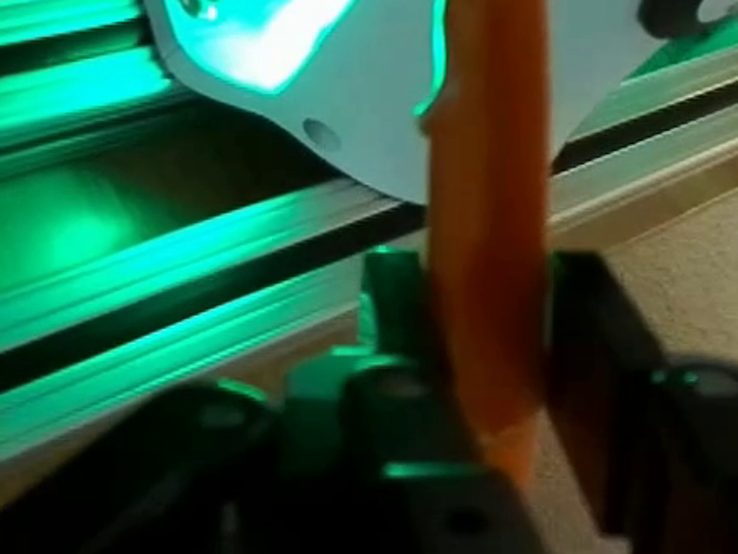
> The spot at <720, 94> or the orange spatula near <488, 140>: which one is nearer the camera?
orange spatula near <488, 140>
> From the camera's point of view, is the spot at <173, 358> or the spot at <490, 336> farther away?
spot at <173, 358>
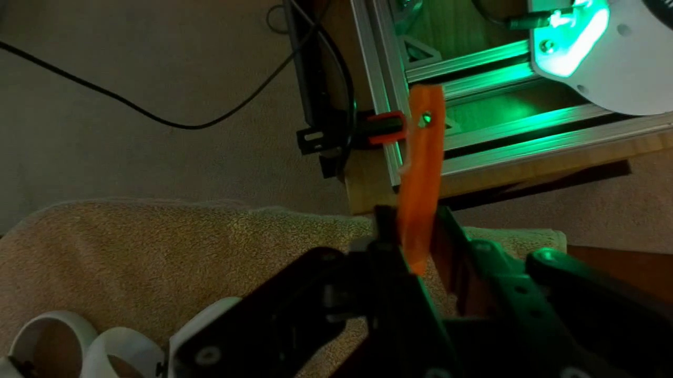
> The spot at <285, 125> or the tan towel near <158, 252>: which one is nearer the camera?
tan towel near <158, 252>
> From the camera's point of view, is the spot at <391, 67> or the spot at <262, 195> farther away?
spot at <262, 195>
